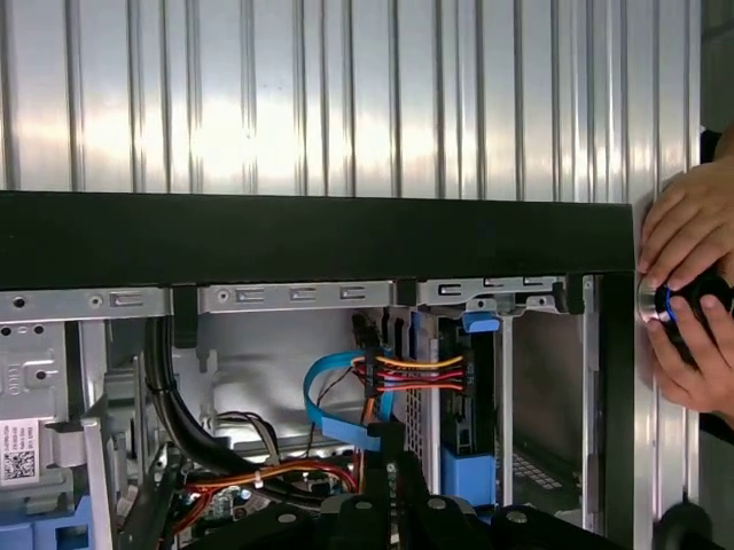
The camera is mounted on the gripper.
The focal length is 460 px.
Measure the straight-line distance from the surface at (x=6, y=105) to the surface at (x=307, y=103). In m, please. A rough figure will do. 0.21
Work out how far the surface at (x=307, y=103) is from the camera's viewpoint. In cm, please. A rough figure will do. 36
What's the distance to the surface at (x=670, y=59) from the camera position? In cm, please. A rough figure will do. 45
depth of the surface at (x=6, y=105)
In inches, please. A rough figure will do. 12
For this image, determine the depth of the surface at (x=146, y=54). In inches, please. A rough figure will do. 13
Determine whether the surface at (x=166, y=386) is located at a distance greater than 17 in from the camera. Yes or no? No.
